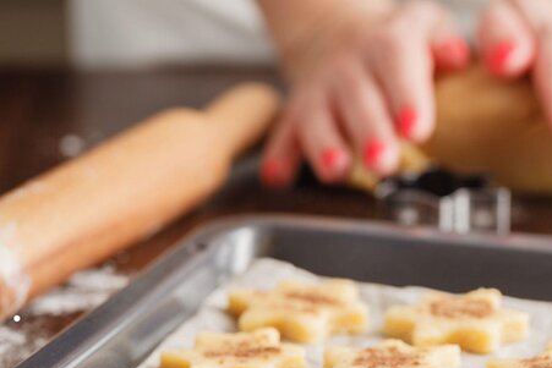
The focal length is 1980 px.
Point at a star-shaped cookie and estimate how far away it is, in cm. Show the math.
Position in the image: (235, 362)
Endpoints: (160, 366), (304, 358)
Size in pixels = √((304 - 160)² + (366 - 358)²) = 144 px
True size ≈ 5.3 cm
Depth = focal length × true size / size in pixels = 1980 × 5.3 / 144 = 72.9 cm
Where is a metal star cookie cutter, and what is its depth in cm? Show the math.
Position in the image: (446, 202)
Endpoints: (375, 192), (509, 209)
Size in pixels = √((509 - 375)² + (209 - 192)²) = 135 px
True size ≈ 6.5 cm
Depth = focal length × true size / size in pixels = 1980 × 6.5 / 135 = 95.3 cm
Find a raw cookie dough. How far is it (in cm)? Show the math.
Position in the image: (458, 322)
Endpoints: (384, 320), (528, 322)
Size in pixels = √((528 - 384)² + (322 - 320)²) = 144 px
True size ≈ 5.6 cm
Depth = focal length × true size / size in pixels = 1980 × 5.6 / 144 = 77.0 cm
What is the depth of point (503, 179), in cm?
100.7
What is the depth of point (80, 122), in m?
1.162
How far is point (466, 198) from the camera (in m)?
0.949
